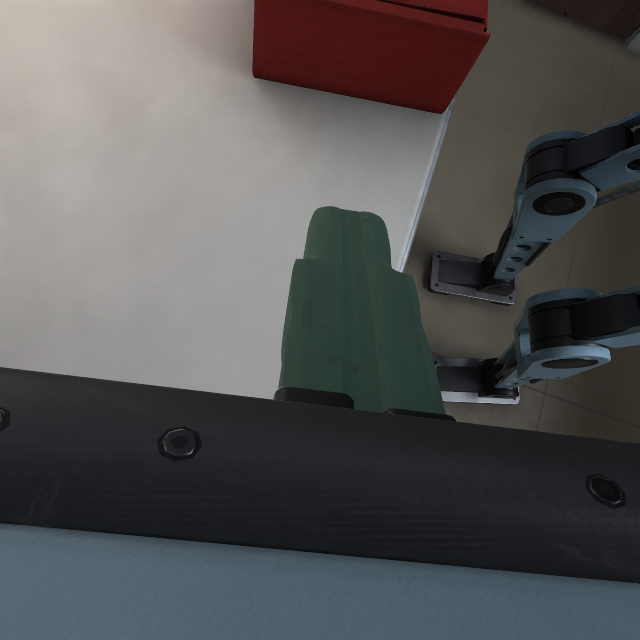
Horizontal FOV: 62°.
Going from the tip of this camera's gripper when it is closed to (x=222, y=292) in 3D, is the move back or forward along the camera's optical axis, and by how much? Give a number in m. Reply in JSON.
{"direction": "forward", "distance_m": 0.100}

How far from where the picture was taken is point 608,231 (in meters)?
1.275

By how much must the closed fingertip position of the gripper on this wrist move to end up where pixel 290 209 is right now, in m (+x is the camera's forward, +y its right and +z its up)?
(0.115, -0.021, 0.033)

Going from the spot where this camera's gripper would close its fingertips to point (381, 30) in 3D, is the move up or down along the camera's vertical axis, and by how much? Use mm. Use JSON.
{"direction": "up", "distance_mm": 107}

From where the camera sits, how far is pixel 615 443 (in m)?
0.071

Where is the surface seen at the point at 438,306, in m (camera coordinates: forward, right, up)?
(1.166, 0.258, 0.029)

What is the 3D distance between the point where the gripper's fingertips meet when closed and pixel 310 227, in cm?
1.6

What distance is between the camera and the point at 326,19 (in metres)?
0.237

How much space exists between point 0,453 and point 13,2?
0.995 feet

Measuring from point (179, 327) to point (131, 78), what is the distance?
13.2 cm

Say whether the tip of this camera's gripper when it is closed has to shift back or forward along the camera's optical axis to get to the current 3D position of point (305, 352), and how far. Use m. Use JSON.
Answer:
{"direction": "back", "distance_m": 0.056}

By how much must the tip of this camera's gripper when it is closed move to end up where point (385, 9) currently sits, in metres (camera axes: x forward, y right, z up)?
(0.080, 0.022, 0.111)

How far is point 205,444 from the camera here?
0.198 ft

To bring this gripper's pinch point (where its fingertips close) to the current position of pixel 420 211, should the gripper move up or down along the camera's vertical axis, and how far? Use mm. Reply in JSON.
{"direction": "up", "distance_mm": 37}

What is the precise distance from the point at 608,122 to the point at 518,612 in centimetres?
157.3

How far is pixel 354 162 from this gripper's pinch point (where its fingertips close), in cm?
14.0

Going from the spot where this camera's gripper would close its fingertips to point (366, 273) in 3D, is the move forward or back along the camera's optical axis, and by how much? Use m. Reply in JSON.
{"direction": "back", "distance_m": 0.031}

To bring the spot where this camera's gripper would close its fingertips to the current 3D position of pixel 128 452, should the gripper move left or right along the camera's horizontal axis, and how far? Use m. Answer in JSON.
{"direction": "left", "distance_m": 0.027}

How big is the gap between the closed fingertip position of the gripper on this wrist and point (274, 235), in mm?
116

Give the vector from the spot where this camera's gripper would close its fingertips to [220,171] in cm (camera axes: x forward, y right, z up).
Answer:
(11.5, -5.6, 5.1)
